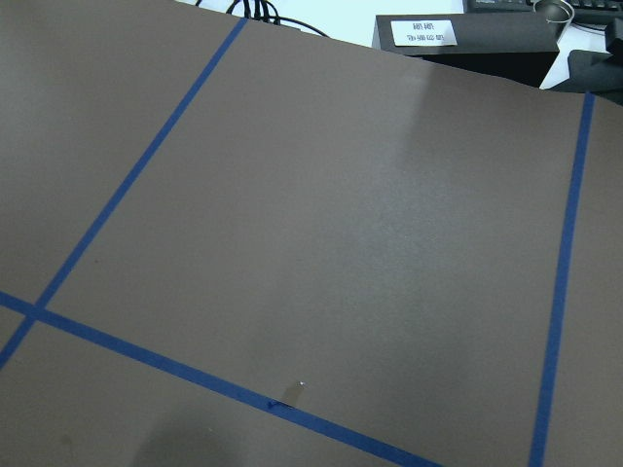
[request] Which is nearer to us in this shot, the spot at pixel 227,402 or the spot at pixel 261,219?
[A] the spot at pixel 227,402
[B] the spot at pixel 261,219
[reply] A
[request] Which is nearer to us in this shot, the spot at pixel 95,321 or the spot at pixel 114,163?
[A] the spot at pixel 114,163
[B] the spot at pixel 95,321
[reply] B
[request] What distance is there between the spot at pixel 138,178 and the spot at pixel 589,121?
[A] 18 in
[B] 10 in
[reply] A
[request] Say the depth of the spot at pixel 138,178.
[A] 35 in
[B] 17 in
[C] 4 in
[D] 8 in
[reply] B
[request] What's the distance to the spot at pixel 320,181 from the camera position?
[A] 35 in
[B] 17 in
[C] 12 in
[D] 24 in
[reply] B
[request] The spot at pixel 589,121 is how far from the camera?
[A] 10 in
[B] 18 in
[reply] B
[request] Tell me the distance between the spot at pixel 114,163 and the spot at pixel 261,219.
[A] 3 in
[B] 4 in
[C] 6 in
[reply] C
